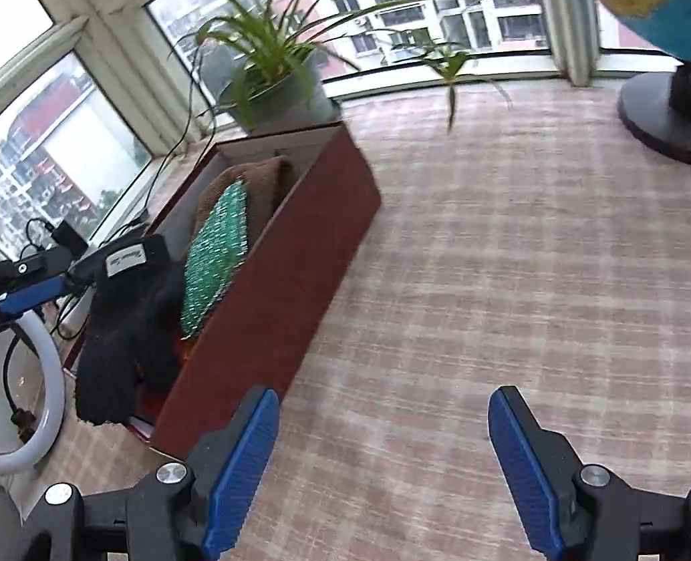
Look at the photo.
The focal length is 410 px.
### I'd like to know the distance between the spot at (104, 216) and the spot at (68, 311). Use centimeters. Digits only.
28.4

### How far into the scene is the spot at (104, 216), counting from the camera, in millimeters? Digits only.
701

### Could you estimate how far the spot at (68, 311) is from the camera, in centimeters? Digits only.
48.5

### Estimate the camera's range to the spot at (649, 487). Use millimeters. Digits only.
174

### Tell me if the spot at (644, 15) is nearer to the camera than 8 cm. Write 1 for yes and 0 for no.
0

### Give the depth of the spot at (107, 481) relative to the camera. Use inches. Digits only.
13.9

